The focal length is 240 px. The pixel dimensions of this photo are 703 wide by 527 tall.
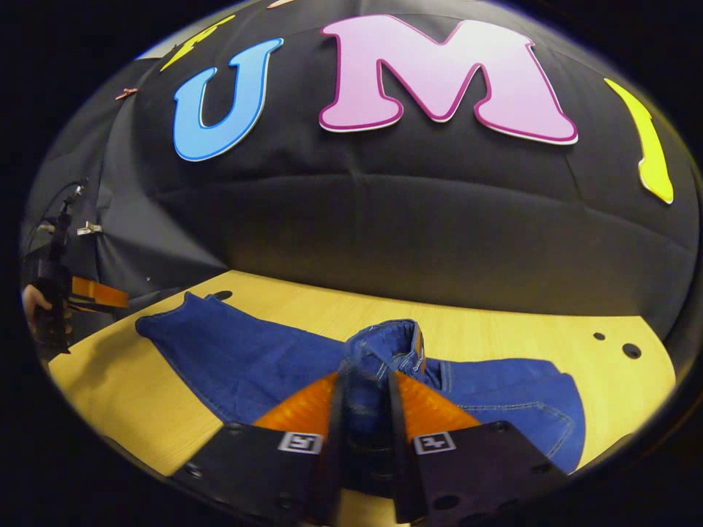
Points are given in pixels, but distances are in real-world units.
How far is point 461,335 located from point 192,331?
443mm

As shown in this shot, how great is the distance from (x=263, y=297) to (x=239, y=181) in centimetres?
26.8

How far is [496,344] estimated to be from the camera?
284mm

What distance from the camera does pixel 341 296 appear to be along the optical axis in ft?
1.501

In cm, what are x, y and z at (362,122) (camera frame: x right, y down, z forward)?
(1.1, -21.4, 26.3)

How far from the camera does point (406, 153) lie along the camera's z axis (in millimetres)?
278

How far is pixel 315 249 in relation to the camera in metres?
0.433

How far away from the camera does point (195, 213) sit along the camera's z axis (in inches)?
19.72

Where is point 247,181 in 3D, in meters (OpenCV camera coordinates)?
(-0.195, -0.175, 0.388)

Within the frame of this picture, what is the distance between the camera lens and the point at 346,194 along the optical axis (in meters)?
0.345

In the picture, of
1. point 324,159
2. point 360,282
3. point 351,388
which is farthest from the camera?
point 360,282

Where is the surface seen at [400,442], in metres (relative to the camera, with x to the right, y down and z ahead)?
(0.018, 0.077, 0.063)

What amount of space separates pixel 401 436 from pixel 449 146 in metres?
0.329

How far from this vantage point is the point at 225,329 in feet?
1.107

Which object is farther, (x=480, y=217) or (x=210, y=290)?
(x=210, y=290)

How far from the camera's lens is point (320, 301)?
0.442 metres

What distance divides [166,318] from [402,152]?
520 millimetres

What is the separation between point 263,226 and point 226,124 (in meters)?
0.250

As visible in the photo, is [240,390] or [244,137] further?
[244,137]

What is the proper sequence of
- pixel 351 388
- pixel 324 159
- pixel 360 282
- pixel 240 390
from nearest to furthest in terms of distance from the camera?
1. pixel 351 388
2. pixel 240 390
3. pixel 324 159
4. pixel 360 282

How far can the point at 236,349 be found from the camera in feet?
0.963

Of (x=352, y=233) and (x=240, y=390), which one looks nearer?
(x=240, y=390)

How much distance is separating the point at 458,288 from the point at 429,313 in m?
0.071
